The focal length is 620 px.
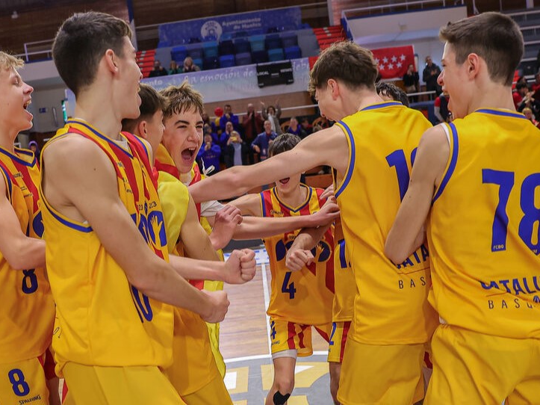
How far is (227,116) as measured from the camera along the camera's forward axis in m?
17.4

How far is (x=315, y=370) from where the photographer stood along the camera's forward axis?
18.5 feet

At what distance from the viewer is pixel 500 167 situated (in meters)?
2.31

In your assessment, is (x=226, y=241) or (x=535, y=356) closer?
(x=535, y=356)

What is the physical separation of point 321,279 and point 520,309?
219cm

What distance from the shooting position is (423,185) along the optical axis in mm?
2401

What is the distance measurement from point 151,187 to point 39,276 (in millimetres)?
1044

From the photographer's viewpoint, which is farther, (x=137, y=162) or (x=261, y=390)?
(x=261, y=390)

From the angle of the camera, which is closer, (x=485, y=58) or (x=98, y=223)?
(x=98, y=223)

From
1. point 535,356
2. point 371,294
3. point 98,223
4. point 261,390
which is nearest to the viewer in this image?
point 98,223

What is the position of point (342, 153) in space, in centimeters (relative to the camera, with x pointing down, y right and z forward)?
(-22, 32, 276)

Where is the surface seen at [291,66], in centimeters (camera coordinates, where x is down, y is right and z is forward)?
(-435, 70, 1989)

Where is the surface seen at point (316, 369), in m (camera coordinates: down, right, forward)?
(1.53, 0.42, 5.66)

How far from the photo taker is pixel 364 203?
2.76m

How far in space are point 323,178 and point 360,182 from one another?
12.8 meters

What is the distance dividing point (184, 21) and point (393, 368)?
81.6 feet

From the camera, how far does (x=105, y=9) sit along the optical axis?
87.9 ft

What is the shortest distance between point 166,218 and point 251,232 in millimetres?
1204

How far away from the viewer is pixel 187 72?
2054 cm

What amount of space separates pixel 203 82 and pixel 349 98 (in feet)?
58.2

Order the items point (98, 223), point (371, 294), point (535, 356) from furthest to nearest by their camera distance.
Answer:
1. point (371, 294)
2. point (535, 356)
3. point (98, 223)

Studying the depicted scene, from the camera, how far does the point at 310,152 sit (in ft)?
9.03

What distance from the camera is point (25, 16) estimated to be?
91.8 ft
